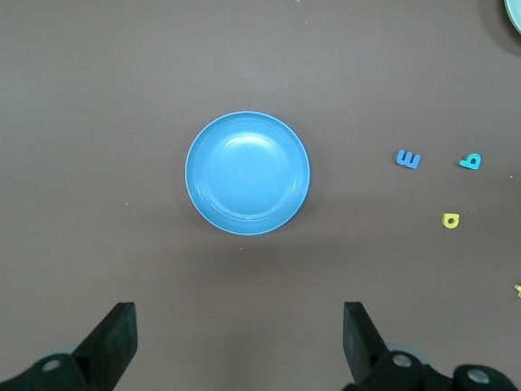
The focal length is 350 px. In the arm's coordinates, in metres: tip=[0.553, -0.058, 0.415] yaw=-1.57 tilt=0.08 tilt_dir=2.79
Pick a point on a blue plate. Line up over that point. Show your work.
Blue plate: at (248, 173)
Going straight down, the gripper lands at: (263, 174)
Error right in the picture ≈ -0.025 m
Error up in the picture ≈ 0.001 m
Picture right, in the arm's axes = (cos(yaw), sin(yaw)) = (cos(-1.57), sin(-1.57)) = (0.001, -1.000)
Picture up, in the arm's axes = (-sin(yaw), cos(yaw)) = (1.000, 0.001)
Move = error right × picture right + error up × picture up = -0.025 × (0.001, -1.000) + 0.001 × (1.000, 0.001) = (0.001, 0.025) m
Goal = tip + move = (0.553, -0.058) + (0.001, 0.025) = (0.554, -0.033) m
Distance to move = √(0.001² + 0.025²) = 0.025 m
Lined up before moving (within 0.02 m)? 0.025 ≥ 0.02, so no
